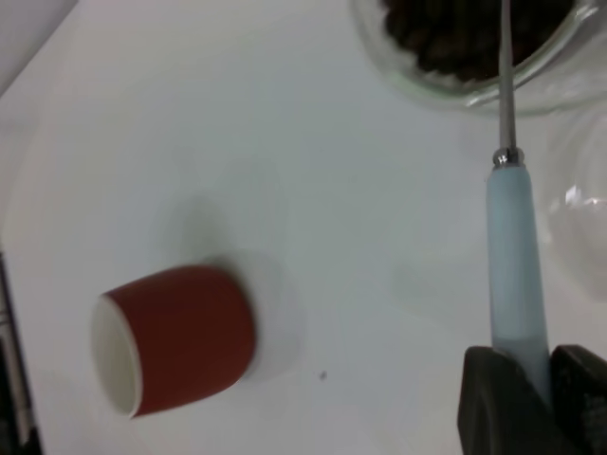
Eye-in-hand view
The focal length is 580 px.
Is the width of the red cup above 5cm? Write 1 for yes and 0 for no.
Answer: 1
Say which is more distant from the camera: the handle or the red cup.
Answer: red cup
